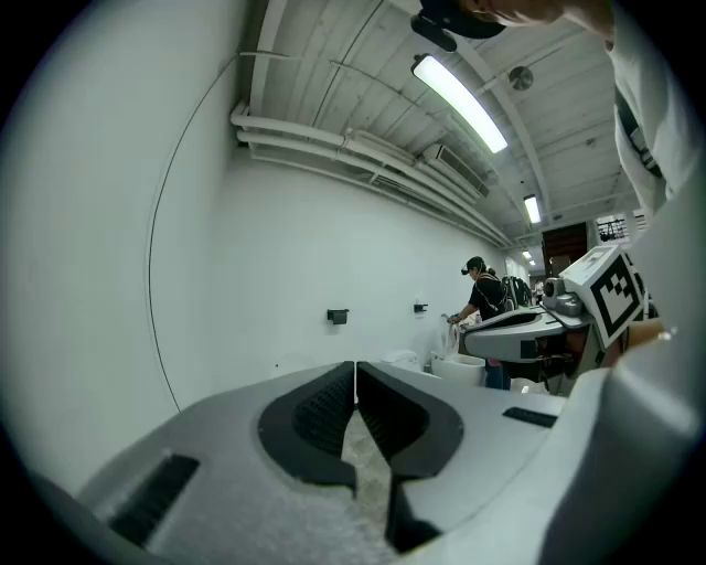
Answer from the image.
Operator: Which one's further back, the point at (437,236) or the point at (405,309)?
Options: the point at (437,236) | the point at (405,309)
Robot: the point at (437,236)
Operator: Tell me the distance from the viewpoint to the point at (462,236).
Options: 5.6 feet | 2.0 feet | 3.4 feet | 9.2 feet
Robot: 9.2 feet
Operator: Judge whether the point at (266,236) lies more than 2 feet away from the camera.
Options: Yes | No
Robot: Yes
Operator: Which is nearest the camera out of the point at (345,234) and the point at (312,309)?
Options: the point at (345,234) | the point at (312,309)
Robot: the point at (312,309)
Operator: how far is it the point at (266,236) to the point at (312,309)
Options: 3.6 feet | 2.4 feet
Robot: 2.4 feet
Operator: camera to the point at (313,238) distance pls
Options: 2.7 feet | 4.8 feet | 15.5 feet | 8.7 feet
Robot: 4.8 feet
